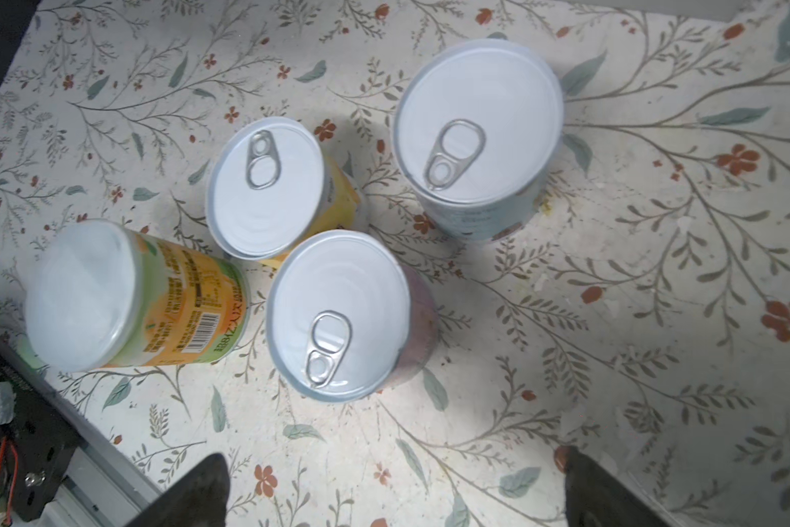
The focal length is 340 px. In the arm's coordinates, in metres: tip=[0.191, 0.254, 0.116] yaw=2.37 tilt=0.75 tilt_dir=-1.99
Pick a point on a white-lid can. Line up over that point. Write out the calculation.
White-lid can: pixel (282, 194)
Where the gripper would land: (453, 417)
Error right in the picture ≈ -0.076 m
Error up in the picture ≈ 0.109 m
Picture right, in the arm's axes = (cos(yaw), sin(yaw)) = (cos(2.37), sin(2.37)) = (-0.717, 0.697)
Picture up, in the arm's axes = (-sin(yaw), cos(yaw)) = (-0.697, -0.717)
Move = error right × picture right + error up × picture up = -0.076 × (-0.717, 0.697) + 0.109 × (-0.697, -0.717) = (-0.021, -0.131) m
Goal = tip + move = (0.191, 0.254) + (-0.021, -0.131) = (0.170, 0.123) m
Length of the move = √((-0.021)² + (-0.131)²) = 0.133 m
Lined up before the move (within 0.02 m)? 0.133 ≥ 0.02, so no
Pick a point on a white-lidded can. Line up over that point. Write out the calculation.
White-lidded can: pixel (482, 105)
Where the gripper would land: (453, 417)
Error right in the picture ≈ 0.029 m
Error up in the picture ≈ 0.134 m
Picture right, in the arm's axes = (cos(yaw), sin(yaw)) = (cos(2.37), sin(2.37)) = (-0.717, 0.697)
Picture up, in the arm's axes = (-sin(yaw), cos(yaw)) = (-0.697, -0.717)
Move = error right × picture right + error up × picture up = 0.029 × (-0.717, 0.697) + 0.134 × (-0.697, -0.717) = (-0.114, -0.076) m
Goal = tip + move = (0.191, 0.254) + (-0.114, -0.076) = (0.077, 0.178) m
Length of the move = √((-0.114)² + (-0.076)²) = 0.137 m
Lined up before the move (within 0.02 m)? 0.137 ≥ 0.02, so no
